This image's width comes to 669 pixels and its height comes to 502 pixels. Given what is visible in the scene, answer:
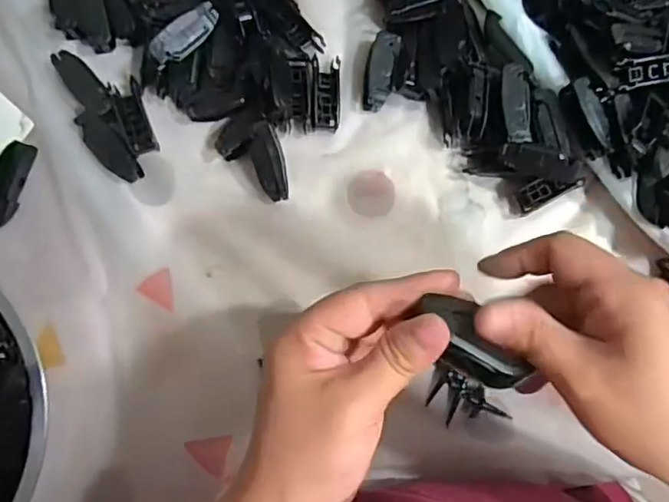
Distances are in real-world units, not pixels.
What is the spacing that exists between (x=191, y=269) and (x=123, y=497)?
139mm

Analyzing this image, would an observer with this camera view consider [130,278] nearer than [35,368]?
No

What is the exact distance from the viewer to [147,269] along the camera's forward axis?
0.34m

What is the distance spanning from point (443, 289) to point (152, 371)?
200 millimetres

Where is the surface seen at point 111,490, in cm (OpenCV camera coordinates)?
(-13.1, 14.1, 33.3)

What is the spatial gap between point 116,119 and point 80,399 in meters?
0.17

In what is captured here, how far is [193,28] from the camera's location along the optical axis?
33.8 cm

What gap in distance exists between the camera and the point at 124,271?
0.34 m

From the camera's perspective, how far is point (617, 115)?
0.32 metres

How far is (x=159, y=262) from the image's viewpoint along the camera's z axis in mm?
346

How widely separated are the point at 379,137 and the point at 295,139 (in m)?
0.06

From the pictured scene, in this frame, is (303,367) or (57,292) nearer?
(303,367)

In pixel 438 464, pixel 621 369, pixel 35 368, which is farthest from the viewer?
pixel 438 464

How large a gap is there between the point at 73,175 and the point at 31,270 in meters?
0.06

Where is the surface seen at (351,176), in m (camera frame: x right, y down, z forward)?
(0.012, -0.049, 0.358)

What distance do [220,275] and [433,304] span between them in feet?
0.54

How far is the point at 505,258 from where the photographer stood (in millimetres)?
243

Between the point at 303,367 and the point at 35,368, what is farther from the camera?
the point at 35,368

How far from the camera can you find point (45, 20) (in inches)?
14.44

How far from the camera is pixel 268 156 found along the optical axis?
0.33 m

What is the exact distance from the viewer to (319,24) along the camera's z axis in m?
0.36

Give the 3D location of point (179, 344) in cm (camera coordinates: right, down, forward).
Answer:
(-9.4, 5.7, 34.1)

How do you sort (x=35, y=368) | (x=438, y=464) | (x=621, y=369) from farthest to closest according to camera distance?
(x=438, y=464), (x=35, y=368), (x=621, y=369)
